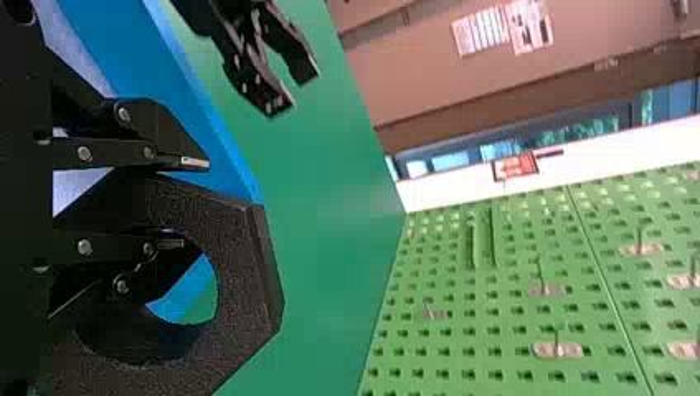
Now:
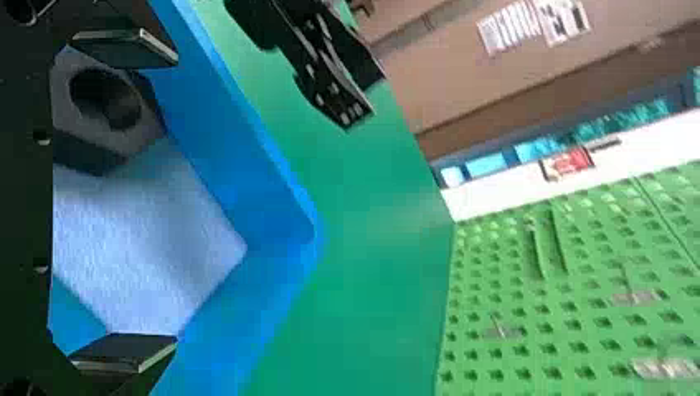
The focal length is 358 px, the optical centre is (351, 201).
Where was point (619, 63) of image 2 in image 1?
[577, 78]
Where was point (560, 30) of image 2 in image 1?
[527, 41]
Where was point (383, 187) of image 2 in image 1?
[337, 173]
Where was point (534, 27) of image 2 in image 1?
[504, 34]
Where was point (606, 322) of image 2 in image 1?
[520, 310]
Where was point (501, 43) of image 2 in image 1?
[472, 46]
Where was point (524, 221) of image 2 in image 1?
[467, 217]
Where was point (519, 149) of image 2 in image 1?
[483, 149]
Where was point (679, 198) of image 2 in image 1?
[597, 207]
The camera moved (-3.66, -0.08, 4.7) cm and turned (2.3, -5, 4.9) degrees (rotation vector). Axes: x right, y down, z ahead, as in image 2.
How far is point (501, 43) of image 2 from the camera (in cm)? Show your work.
In image 1: (472, 46)
Lens distortion: small
Corrected for the turn = (472, 46) rotated by (-2.3, 5, -4.9) degrees = (492, 47)
Disparity in x = 492 - 501 = -9 px, too small to triangulate
Depth ≈ 211.5 cm
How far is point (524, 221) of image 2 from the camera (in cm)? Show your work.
In image 1: (467, 217)
Lens distortion: small
Corrected for the turn = (467, 217) rotated by (-2.3, 5, -4.9) degrees = (504, 220)
Disparity in x = 504 - 524 = -20 px
Pixels from centre = 504 - 351 = 153 px
Depth = (focal length · move right - pixels from centre · move ahead) / disparity = (358 · (-3.66) - 153 · 4.7) / (-20) = (-1310.28 - 719.1) / (-20) = -2029.38 / (-20) = 101.5 cm
